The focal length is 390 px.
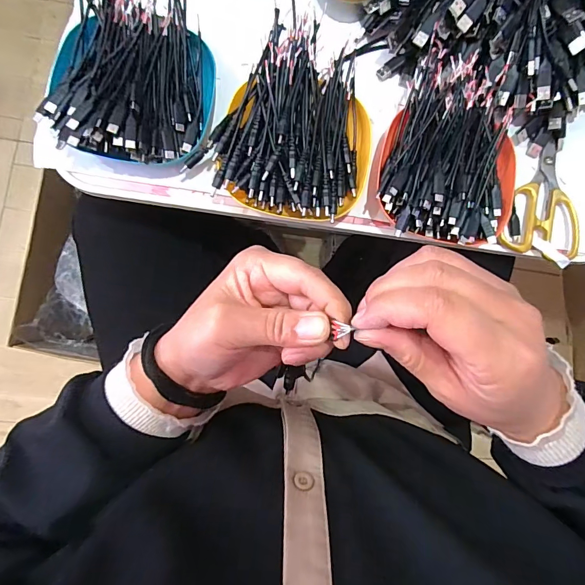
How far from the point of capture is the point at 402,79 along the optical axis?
39.8cm

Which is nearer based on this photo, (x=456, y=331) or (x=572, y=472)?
(x=456, y=331)

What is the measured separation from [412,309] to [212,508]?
0.505ft

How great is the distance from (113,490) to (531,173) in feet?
1.556

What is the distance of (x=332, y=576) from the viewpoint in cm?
19.8

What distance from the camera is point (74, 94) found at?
0.331 m

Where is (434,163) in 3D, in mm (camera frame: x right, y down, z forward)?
(133, -122, 347)

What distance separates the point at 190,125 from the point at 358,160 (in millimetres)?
163

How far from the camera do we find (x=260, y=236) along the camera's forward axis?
84.6 cm

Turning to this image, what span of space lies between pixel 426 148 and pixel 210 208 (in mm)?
214

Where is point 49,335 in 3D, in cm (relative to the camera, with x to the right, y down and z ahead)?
(-40.6, 6.9, 68.9)

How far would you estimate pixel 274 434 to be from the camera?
27.8cm

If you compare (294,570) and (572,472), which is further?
(572,472)

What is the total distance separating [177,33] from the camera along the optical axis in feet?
1.164

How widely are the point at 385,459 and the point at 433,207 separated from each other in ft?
0.688

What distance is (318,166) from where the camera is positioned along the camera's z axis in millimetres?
345

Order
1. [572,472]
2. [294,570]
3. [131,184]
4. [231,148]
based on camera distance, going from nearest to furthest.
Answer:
[294,570] → [572,472] → [231,148] → [131,184]

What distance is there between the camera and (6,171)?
0.878 m

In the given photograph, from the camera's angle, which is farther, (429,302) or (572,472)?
(572,472)

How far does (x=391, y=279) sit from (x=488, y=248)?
0.262 metres

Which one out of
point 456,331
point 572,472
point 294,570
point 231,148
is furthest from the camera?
point 231,148

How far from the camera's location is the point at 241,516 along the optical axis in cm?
21.9

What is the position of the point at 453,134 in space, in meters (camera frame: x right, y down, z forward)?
(0.153, -0.150, 0.348)
